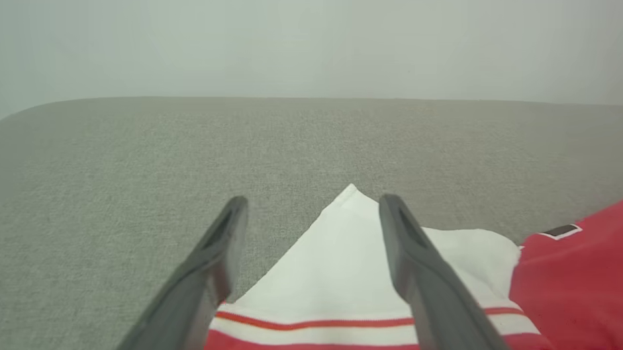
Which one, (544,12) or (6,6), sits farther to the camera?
(544,12)

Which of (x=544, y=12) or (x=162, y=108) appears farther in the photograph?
(x=544, y=12)

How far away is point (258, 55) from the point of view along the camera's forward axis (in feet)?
1.813

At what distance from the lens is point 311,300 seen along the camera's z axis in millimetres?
171

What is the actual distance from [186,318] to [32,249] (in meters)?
0.207

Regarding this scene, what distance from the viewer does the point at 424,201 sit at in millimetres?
249

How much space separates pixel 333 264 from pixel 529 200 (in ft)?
0.598

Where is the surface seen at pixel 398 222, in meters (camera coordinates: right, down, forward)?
(0.025, 0.014, 0.092)

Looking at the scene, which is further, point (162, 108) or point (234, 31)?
point (234, 31)

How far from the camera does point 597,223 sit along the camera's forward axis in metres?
0.215

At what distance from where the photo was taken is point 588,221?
22.4 centimetres

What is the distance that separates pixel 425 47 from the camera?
573 mm

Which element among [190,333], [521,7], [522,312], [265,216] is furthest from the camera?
[521,7]

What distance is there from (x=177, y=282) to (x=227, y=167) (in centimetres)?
20.8

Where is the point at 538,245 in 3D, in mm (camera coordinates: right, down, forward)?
(144, 45, 197)

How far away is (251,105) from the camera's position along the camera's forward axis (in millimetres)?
393

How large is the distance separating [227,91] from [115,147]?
30.5cm

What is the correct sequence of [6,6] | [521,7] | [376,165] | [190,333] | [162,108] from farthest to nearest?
1. [521,7]
2. [6,6]
3. [162,108]
4. [376,165]
5. [190,333]

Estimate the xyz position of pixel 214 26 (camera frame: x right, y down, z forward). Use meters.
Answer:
(-0.153, -0.236, 0.521)

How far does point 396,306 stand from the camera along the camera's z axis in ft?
0.530

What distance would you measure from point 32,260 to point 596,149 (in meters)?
0.519

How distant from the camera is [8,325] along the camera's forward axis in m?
0.162
